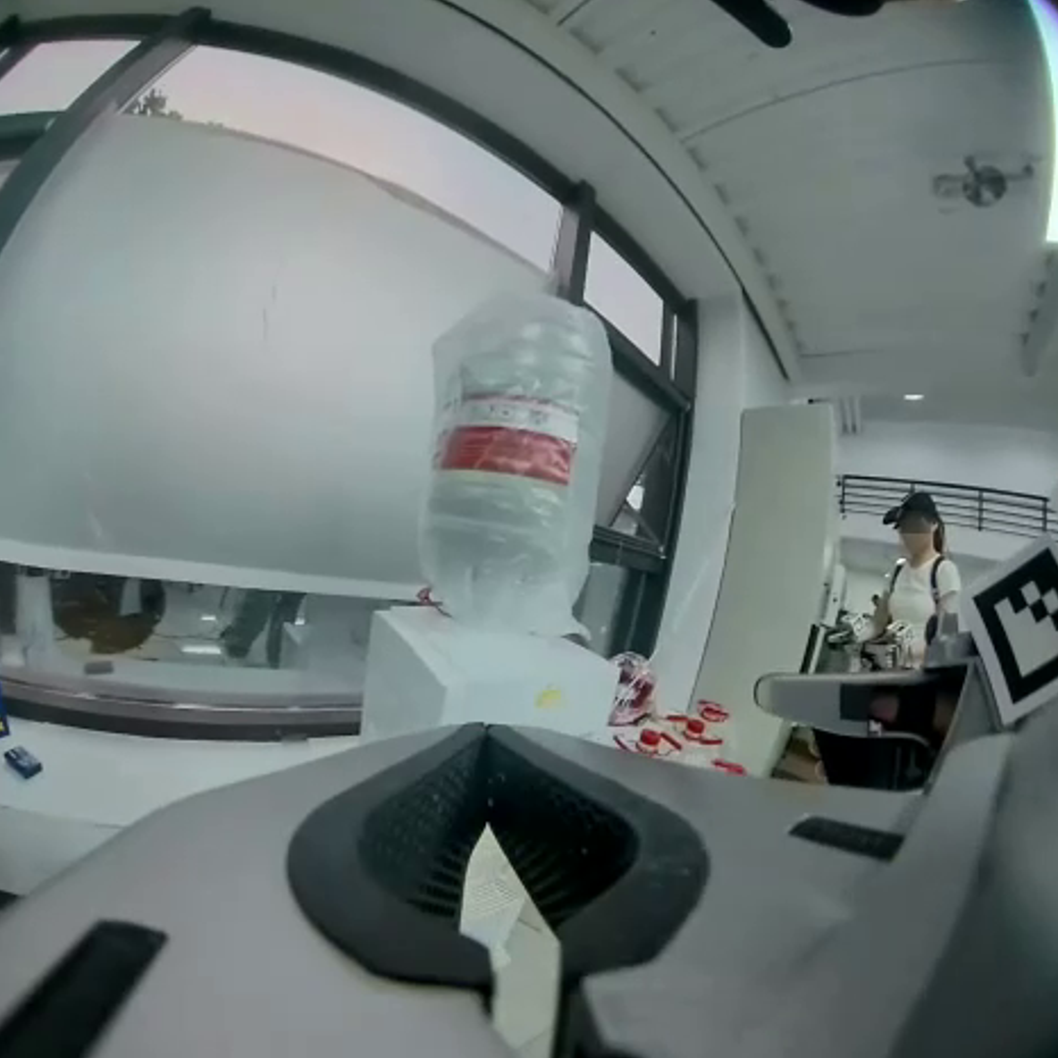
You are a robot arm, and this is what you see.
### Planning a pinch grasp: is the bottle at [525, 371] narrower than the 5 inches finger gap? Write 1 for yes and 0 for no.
0

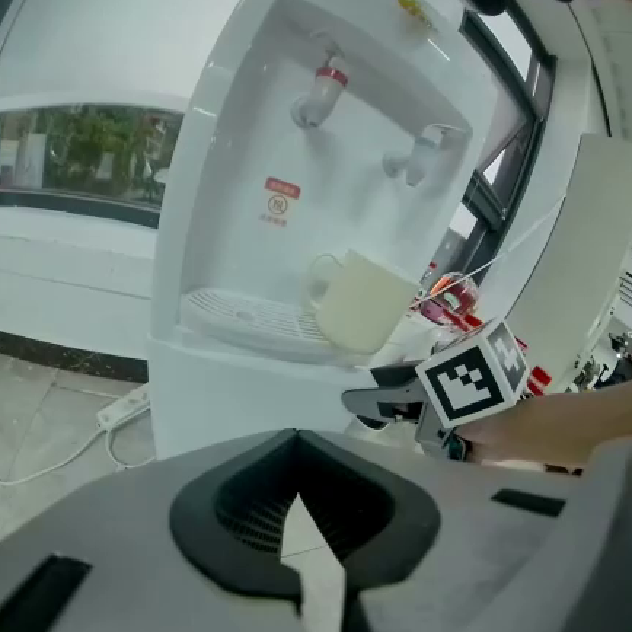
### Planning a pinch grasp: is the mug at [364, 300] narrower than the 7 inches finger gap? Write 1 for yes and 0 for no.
1

